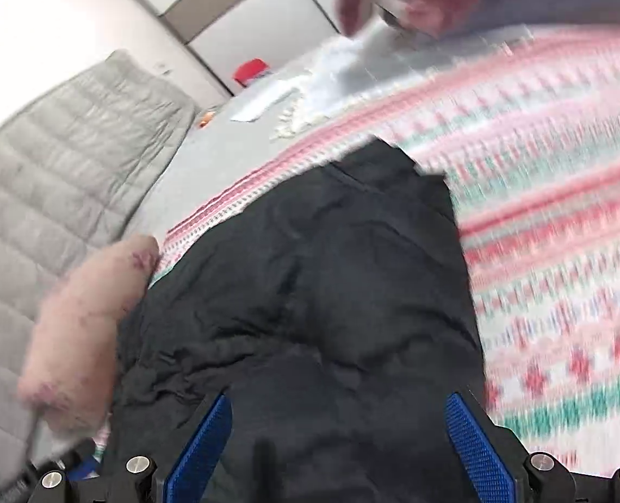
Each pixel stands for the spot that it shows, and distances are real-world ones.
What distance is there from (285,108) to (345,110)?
0.255m

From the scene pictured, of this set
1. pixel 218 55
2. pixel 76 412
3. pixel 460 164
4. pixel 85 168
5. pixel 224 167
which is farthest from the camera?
pixel 218 55

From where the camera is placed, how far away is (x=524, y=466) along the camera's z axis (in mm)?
55

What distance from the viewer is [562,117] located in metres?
0.241

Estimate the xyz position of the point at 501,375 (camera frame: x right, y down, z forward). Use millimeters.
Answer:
(94, 59, 137)

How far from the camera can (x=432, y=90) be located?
403 mm

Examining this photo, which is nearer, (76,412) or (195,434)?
(195,434)

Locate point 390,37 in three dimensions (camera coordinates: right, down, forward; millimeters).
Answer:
(184, -560, 713)

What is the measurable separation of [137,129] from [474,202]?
1.259 meters

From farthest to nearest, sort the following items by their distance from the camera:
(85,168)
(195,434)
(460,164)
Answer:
(85,168) → (460,164) → (195,434)

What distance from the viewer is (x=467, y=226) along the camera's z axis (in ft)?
0.699

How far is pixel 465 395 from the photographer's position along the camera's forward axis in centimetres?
9.2

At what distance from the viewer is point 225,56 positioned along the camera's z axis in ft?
6.156

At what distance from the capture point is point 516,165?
22.6 centimetres

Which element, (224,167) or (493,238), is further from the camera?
(224,167)

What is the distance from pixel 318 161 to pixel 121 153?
91.1cm

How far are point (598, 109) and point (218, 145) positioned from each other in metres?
0.861

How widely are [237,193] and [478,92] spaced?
1.285 feet

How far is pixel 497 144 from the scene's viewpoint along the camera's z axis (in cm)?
26.4

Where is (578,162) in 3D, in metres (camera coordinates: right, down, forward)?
(0.203, -0.081, 0.193)

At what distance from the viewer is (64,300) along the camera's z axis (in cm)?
43.3

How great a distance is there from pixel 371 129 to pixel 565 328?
0.358 m
